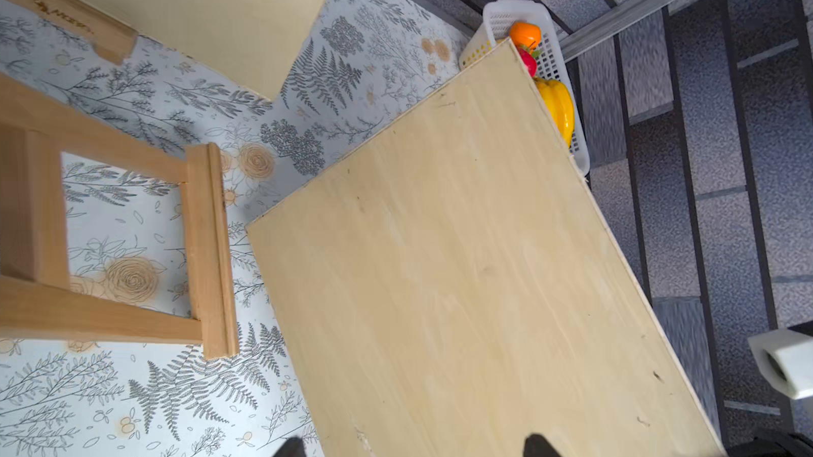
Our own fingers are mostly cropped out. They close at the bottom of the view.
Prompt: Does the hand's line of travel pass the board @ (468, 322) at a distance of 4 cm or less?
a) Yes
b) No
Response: b)

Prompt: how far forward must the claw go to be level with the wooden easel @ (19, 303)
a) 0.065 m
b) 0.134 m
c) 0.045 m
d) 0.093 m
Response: c)

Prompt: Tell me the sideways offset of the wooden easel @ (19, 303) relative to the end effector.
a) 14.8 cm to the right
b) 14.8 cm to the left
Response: b)

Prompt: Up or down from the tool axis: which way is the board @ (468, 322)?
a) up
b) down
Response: b)

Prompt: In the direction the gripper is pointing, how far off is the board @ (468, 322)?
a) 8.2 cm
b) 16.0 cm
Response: b)

